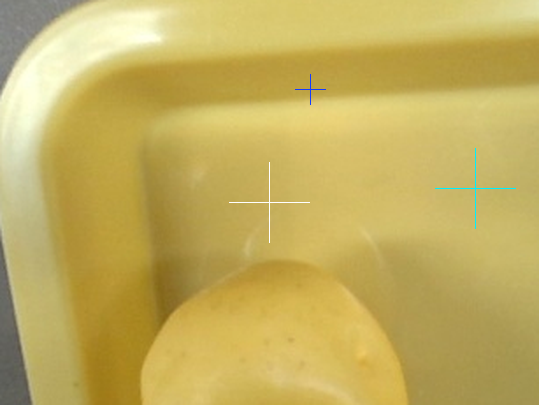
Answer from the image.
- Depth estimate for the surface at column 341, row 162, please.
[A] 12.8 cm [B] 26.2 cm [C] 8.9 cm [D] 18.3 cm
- D
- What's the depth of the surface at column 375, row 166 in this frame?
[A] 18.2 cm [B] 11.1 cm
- A
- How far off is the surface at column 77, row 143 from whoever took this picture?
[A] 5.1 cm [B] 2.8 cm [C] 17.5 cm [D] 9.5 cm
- C
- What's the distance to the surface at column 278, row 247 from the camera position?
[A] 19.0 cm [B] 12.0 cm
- A
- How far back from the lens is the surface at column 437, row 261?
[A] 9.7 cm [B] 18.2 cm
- B
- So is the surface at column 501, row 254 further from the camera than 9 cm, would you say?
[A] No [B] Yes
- B
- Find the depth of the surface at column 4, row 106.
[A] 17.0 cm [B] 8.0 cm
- A
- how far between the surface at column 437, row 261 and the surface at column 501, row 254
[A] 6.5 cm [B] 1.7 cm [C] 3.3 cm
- B
